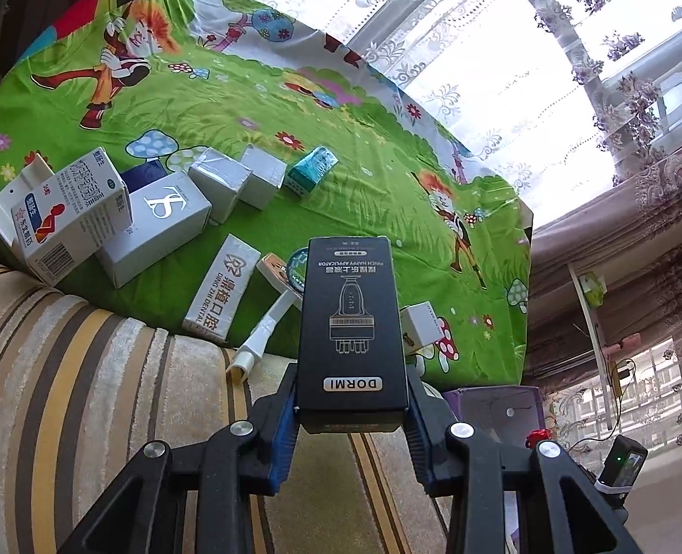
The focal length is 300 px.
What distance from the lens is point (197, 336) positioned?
179 millimetres

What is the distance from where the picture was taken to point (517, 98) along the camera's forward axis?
628mm

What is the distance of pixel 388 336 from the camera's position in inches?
3.93

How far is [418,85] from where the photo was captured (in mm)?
634

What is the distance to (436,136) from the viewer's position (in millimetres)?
661

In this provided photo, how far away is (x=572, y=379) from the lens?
4.192 ft

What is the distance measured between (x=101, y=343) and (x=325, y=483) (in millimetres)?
126

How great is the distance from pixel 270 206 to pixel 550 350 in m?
1.794

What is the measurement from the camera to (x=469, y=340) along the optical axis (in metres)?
0.385

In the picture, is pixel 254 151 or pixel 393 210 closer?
pixel 254 151

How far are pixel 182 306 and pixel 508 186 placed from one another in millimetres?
690

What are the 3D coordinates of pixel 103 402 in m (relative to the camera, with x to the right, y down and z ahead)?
(-0.099, 0.050, 0.088)

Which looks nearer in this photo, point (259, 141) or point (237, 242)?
point (237, 242)

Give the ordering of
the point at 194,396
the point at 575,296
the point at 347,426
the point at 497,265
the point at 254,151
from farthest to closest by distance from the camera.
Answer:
the point at 575,296 → the point at 497,265 → the point at 254,151 → the point at 194,396 → the point at 347,426

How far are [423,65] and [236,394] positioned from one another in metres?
0.767

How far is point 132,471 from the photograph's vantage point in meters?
0.049

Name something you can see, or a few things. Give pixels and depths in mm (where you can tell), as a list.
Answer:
- looped logo (166, 202): 175 mm
- white handle (272, 316): 196 mm
- green cartoon sheet (355, 189): 379 mm
- long dental box (223, 292): 197 mm
- black DORMI box (350, 331): 101 mm
- white medicine carton (71, 214)

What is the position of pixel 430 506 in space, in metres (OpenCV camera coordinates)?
(0.049, 0.127, 0.127)
